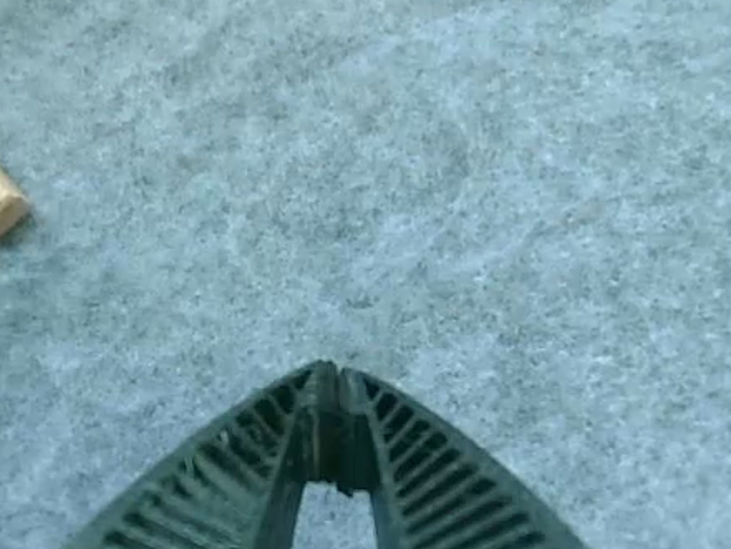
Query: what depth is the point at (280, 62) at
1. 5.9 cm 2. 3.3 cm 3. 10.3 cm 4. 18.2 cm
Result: 4
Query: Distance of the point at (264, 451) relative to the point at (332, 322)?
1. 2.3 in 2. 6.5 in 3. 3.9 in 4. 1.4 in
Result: 1
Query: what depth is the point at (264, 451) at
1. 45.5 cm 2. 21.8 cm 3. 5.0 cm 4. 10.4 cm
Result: 4
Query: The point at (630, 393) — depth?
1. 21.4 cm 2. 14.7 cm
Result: 2
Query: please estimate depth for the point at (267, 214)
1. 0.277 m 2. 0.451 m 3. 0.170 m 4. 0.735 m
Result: 3
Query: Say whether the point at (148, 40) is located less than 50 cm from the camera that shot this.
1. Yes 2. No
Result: 1
